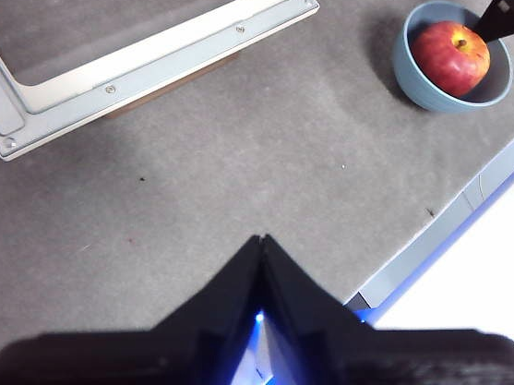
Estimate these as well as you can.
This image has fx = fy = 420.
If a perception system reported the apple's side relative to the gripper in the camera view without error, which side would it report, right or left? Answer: right
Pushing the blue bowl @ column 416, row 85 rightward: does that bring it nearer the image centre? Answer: no
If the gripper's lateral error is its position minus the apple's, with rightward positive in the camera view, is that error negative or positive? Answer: negative
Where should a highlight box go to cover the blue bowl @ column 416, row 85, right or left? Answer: right
